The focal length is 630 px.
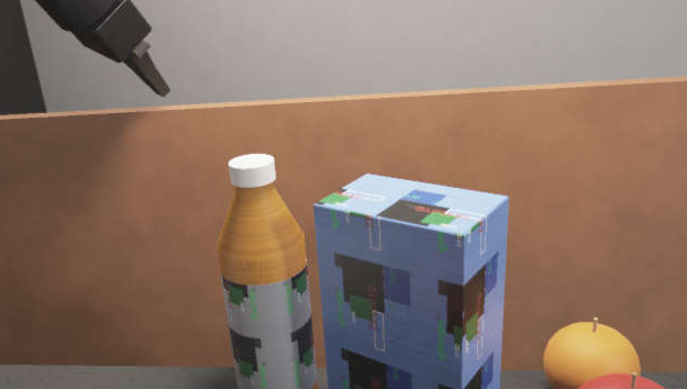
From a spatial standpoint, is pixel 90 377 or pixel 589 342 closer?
pixel 589 342

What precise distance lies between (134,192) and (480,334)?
45.8cm

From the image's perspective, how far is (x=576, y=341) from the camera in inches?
17.25

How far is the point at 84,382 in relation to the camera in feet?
1.65

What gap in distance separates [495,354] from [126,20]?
417 mm

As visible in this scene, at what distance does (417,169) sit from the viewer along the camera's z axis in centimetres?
66.4

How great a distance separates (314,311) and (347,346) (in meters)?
0.34

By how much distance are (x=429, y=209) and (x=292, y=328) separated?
0.451 feet

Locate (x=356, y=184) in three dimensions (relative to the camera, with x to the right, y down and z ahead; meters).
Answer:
(0.008, -0.007, 0.407)

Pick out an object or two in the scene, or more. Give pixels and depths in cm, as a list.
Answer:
- box (413, 315): 36.4 cm
- bottle (266, 296): 41.5 cm

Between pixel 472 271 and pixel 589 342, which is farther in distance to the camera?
pixel 589 342

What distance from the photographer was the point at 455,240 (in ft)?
1.09

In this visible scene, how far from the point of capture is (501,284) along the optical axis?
389 mm

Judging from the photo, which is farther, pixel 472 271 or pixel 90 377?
pixel 90 377

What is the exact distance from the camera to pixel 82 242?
0.72 m

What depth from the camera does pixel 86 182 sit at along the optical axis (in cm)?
69.4

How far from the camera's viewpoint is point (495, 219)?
36.0 centimetres

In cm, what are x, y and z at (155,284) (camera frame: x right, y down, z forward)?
(-22.5, 10.7, 73.6)
